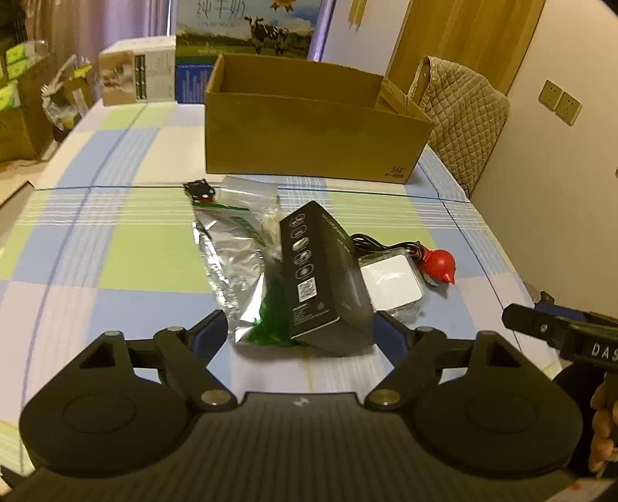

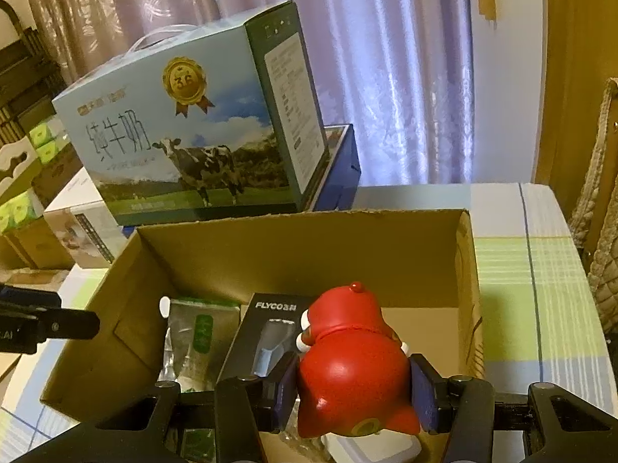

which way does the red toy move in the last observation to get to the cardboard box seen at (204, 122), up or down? up
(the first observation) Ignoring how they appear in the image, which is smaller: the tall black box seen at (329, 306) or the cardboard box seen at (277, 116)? tall black box
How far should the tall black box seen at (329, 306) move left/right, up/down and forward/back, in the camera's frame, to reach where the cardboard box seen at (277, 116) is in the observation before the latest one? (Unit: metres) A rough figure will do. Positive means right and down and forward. [-0.05, -0.21, +0.14]
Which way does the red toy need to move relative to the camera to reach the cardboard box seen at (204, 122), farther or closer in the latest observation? farther
